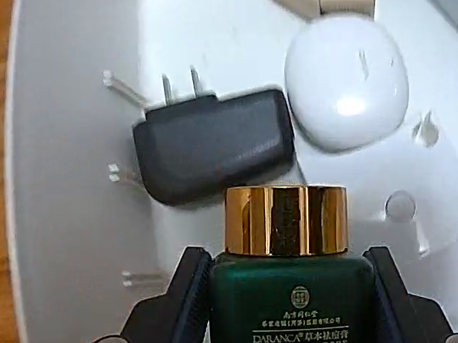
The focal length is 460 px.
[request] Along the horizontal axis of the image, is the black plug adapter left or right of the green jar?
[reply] Left.
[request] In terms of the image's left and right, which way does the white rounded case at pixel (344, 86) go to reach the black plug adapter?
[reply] Left.
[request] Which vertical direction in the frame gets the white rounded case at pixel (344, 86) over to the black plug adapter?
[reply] Down.
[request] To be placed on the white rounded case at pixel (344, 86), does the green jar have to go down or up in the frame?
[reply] Up.
